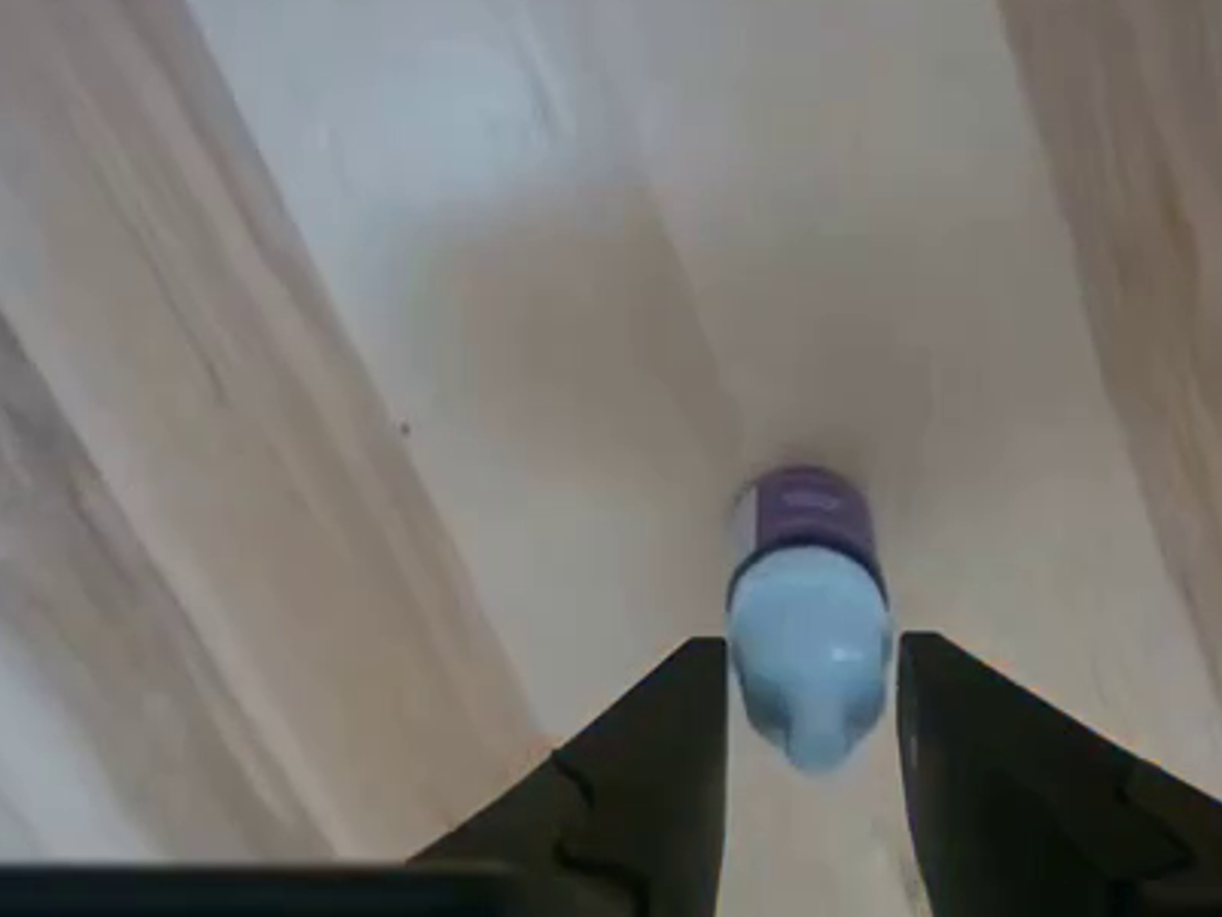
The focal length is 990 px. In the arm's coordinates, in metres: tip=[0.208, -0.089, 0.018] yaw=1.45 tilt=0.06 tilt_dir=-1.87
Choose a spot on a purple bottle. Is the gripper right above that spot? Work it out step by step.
Purple bottle: pixel (809, 601)
Spot straight below the gripper: (821, 684)
Offset right in the image ≈ -0.001 m
Offset up in the image ≈ 0.011 m
Image right, in the arm's axes = (cos(yaw), sin(yaw)) = (cos(1.45), sin(1.45)) = (0.121, 0.993)
Image up, in the arm's axes = (-sin(yaw), cos(yaw)) = (-0.993, 0.121)
Move = offset right · image right + offset up · image up = -0.001 · (0.121, 0.993) + 0.011 · (-0.993, 0.121) = (-0.011, 0.000) m
Target = tip + move = (0.208, -0.089) + (-0.011, 0.000) = (0.197, -0.089) m
Distance to move = √((-0.011)² + 0.000²) = 0.011 m
Lined up (within 0.02 m)? 0.011 < 0.02, so yes
